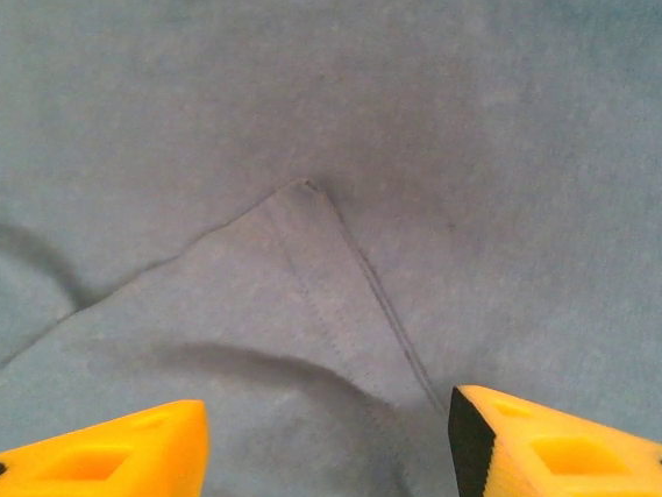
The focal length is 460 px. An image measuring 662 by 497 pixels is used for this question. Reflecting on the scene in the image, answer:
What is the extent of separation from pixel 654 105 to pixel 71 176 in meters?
0.19

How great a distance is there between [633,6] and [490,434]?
13.4cm

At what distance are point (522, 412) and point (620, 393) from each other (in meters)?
0.09

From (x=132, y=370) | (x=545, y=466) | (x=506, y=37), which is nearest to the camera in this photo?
(x=545, y=466)

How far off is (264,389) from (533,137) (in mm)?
120

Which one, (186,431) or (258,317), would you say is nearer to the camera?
(186,431)

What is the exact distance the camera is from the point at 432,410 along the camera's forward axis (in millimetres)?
153

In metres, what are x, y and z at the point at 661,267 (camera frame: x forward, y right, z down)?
(0.142, 0.102, 0.006)

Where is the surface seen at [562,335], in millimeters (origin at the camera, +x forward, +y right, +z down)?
(147, 74, 28)

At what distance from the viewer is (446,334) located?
150mm

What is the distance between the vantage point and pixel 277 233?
5.96 inches

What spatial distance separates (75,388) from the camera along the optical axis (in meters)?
0.17

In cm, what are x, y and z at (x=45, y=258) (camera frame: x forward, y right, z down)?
(16.0, -10.2, 0.4)

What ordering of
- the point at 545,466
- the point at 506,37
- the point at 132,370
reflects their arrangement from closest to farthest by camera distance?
the point at 545,466 → the point at 506,37 → the point at 132,370

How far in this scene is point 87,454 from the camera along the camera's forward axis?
0.07 m

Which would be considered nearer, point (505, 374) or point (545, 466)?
point (545, 466)

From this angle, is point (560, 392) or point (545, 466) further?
point (560, 392)

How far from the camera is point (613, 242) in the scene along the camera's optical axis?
14.2cm

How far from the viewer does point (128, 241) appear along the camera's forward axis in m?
0.16

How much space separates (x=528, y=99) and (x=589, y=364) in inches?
3.38

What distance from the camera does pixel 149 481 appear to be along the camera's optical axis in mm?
66

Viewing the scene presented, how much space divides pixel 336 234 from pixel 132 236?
0.233ft

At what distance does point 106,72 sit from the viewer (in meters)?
0.15
